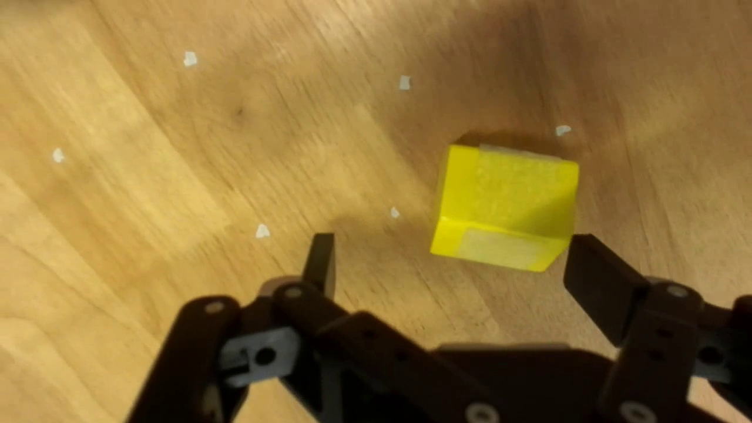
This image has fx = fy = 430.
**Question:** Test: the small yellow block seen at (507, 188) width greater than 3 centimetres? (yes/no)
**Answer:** Yes

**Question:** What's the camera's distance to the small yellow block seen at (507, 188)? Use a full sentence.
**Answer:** The camera's distance to the small yellow block seen at (507, 188) comes out to 13.1 centimetres.

